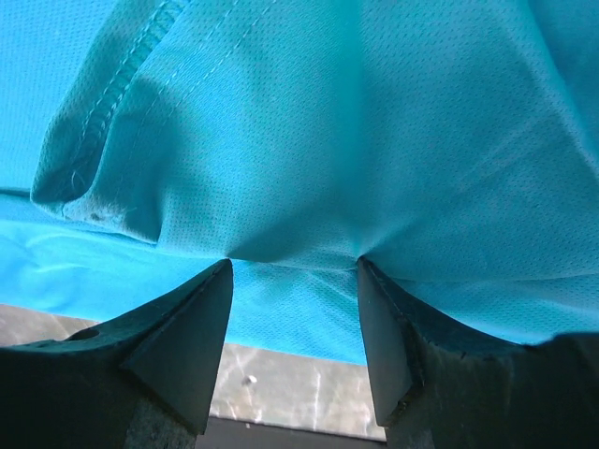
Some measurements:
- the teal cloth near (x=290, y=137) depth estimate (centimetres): 11.8
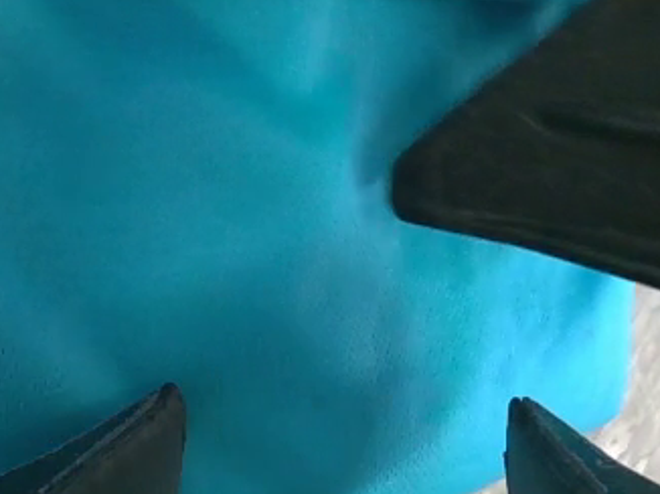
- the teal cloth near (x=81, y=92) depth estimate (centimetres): 13.8
